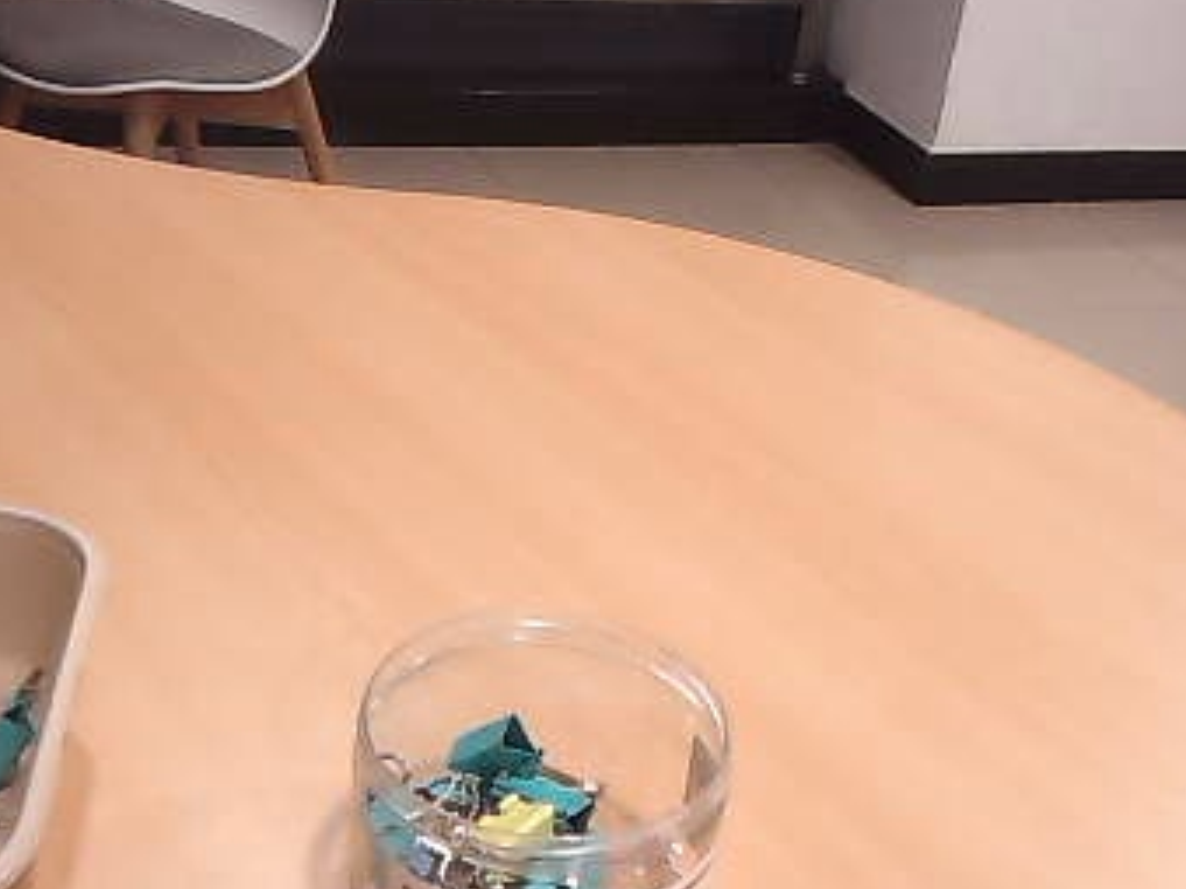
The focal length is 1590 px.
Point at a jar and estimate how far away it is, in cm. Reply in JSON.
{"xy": [540, 754], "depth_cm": 45.7}
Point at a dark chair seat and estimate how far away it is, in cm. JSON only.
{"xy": [82, 40], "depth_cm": 215.2}
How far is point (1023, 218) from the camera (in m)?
3.53
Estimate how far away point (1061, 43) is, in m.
3.40
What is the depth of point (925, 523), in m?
0.66
